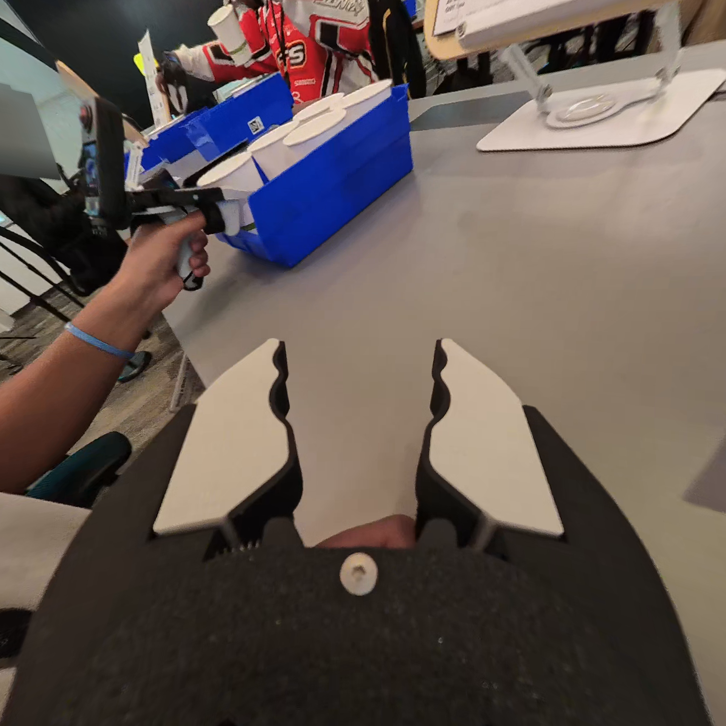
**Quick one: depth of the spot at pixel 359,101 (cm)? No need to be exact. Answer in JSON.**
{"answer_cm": 39}

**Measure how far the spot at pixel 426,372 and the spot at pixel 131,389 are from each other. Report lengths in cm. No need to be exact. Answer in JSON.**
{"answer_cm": 214}

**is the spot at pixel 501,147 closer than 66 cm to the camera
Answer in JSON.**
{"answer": true}

